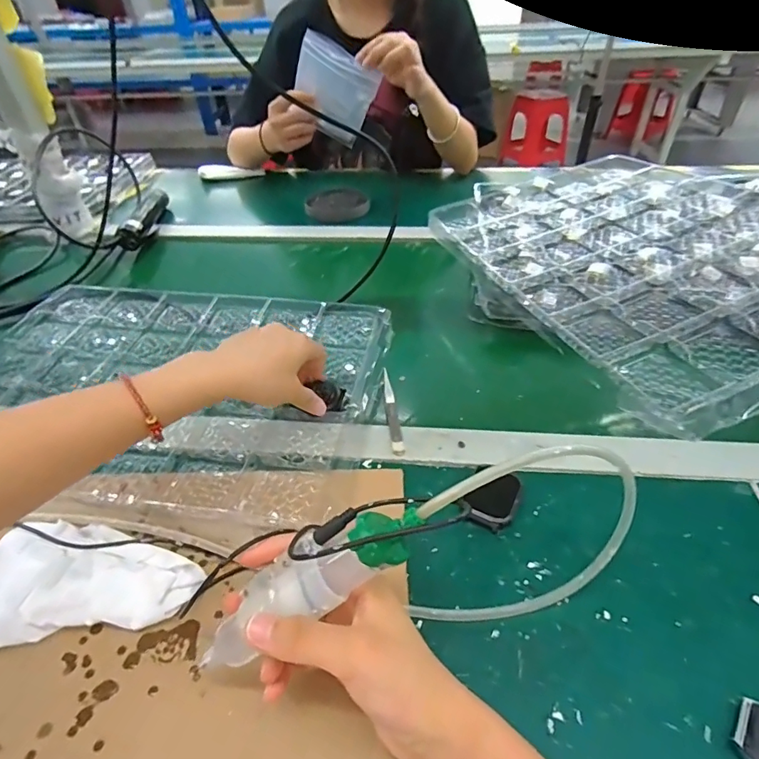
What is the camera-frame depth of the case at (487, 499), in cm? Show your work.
Edge pixels: (466, 519), (521, 492)
Physical size across the view: about 4.8 cm
Apparent size = sqrt((521 - 466)^2 + (519 - 492)^2) = 61 px
Focal length: about 460 px
Distance from the camera = focal length * physical size / apparent size = 460 * 4.8 / 61 = 36.2 cm
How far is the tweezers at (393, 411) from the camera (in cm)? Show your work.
Edge pixels: (383, 368), (399, 455)
Physical size across the view: about 8.6 cm
Apparent size = sqrt((399 - 383)^2 + (455 - 368)^2) = 88 px
Distance from the camera = focal length * physical size / apparent size = 460 * 8.6 / 88 = 45.0 cm
